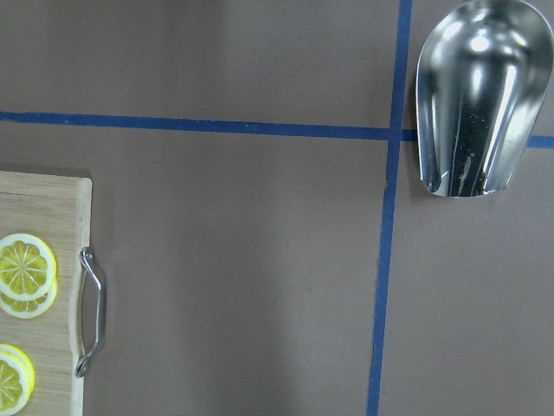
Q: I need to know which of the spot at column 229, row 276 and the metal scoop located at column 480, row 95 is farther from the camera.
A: The spot at column 229, row 276 lies farther out.
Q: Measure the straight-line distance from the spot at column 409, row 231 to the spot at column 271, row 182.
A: Approximately 0.126 m.
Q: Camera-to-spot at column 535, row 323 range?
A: Its depth is about 0.341 m.
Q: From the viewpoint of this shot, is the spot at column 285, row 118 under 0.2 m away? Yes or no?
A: No
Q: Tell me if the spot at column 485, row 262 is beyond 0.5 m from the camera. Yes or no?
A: No
